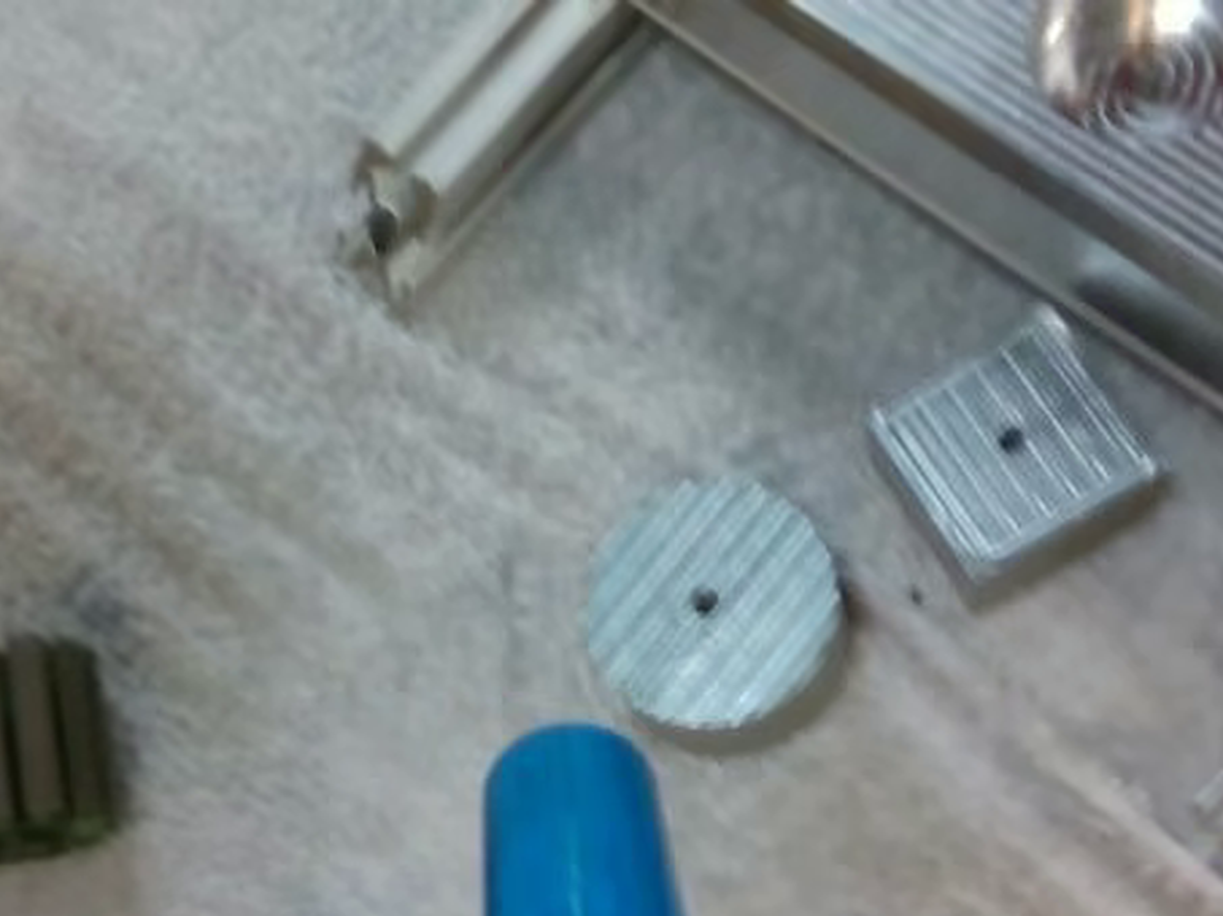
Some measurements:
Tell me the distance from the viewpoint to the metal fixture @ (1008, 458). 0.303 meters
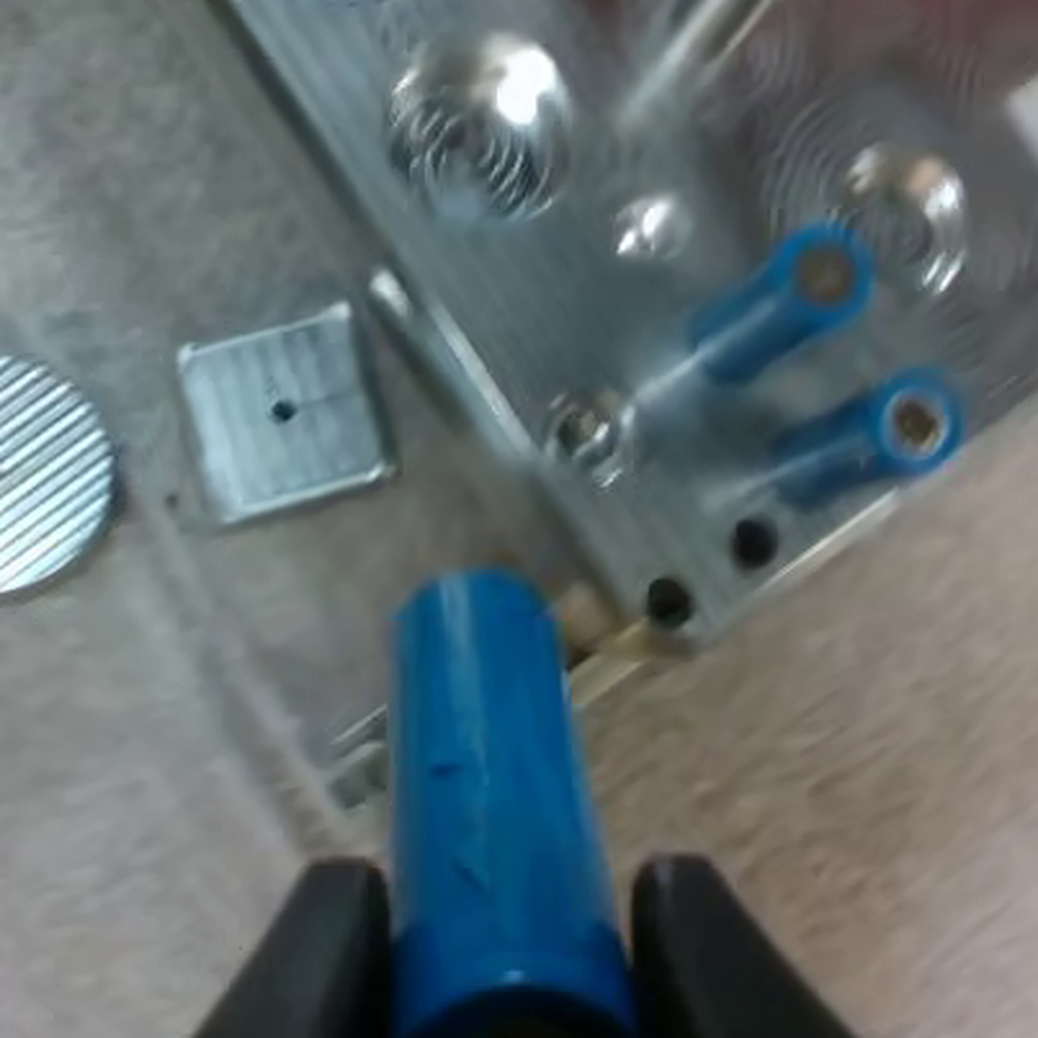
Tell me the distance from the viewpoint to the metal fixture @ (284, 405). 0.339 meters
